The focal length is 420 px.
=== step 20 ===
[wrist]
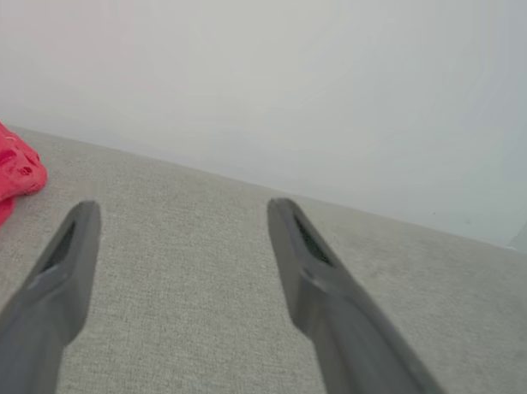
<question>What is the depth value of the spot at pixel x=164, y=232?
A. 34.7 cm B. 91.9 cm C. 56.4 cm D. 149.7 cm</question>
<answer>A.</answer>
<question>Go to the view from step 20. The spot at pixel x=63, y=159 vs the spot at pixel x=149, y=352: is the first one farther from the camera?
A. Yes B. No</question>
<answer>A.</answer>
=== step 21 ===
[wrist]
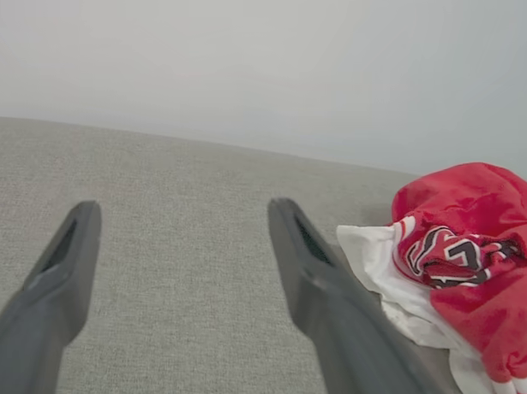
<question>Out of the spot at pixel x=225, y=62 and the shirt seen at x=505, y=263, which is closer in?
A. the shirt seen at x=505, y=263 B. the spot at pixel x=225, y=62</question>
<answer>A.</answer>
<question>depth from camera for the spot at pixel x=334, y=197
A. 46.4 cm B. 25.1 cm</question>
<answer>A.</answer>
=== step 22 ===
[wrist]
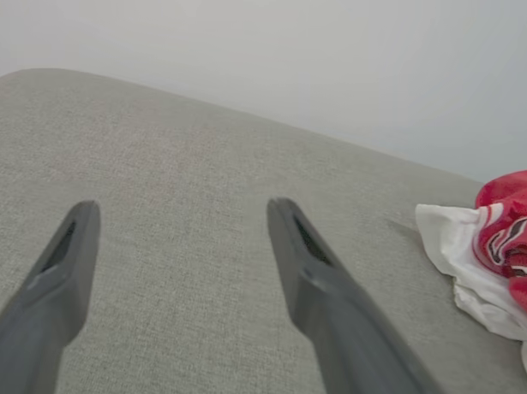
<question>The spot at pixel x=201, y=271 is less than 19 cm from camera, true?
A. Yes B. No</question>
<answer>B.</answer>
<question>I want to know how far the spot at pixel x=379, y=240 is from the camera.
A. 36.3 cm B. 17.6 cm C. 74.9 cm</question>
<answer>A.</answer>
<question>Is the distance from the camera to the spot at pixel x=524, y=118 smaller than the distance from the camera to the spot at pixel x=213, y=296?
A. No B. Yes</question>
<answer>A.</answer>
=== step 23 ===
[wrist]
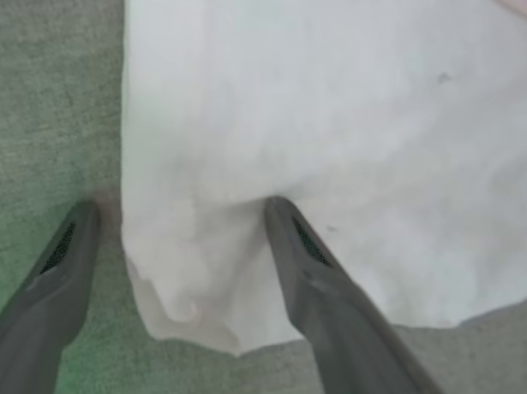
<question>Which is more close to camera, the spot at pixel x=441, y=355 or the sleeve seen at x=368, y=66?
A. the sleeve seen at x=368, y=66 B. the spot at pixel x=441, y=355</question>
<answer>A.</answer>
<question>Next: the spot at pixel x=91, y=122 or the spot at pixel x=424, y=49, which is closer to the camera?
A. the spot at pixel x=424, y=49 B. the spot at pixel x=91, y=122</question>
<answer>B.</answer>
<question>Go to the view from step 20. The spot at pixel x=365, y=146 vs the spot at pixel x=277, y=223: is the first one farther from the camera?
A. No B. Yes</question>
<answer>B.</answer>
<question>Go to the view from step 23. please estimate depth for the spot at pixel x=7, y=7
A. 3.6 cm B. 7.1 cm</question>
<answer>B.</answer>
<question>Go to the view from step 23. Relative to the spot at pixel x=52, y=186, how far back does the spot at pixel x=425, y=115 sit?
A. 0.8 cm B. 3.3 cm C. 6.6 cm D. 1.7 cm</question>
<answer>B.</answer>
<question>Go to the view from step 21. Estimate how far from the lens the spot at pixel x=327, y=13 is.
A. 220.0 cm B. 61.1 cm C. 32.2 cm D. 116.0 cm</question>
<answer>B.</answer>
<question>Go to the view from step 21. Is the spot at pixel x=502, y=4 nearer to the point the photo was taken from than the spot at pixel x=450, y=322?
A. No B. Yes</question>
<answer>A.</answer>
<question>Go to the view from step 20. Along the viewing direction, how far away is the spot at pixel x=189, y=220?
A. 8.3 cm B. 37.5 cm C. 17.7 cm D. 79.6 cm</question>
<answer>B.</answer>
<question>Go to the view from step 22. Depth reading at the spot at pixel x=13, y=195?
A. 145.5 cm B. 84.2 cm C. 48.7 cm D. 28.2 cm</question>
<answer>D.</answer>
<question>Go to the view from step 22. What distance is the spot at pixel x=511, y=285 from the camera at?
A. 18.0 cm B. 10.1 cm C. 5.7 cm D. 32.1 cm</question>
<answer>D.</answer>
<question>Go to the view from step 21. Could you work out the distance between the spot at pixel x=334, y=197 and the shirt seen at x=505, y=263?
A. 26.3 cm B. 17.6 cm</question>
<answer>B.</answer>
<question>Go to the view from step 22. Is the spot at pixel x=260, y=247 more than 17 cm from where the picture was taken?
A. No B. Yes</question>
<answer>B.</answer>
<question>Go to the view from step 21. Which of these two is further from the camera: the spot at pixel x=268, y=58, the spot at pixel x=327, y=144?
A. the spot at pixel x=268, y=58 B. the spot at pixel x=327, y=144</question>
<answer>B.</answer>
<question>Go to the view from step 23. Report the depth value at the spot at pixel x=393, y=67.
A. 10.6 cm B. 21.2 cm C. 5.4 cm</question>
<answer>A.</answer>
